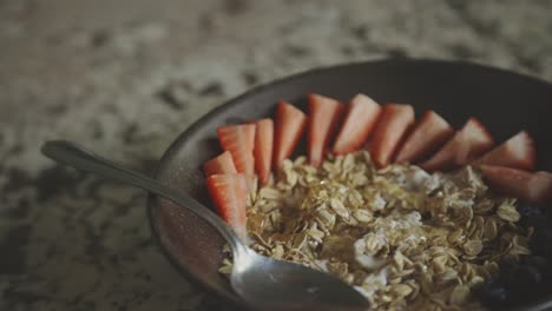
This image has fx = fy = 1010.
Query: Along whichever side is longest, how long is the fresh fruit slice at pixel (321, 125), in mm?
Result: ~32 millimetres
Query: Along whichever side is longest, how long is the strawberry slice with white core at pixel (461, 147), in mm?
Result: ~33 millimetres
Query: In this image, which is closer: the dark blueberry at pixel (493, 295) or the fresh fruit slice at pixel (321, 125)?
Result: the dark blueberry
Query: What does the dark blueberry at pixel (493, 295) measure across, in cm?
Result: ~1.2 centimetres
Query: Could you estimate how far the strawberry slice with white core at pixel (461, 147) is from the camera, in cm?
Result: ~45.7 centimetres
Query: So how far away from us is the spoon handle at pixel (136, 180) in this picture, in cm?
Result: ~42.1 centimetres
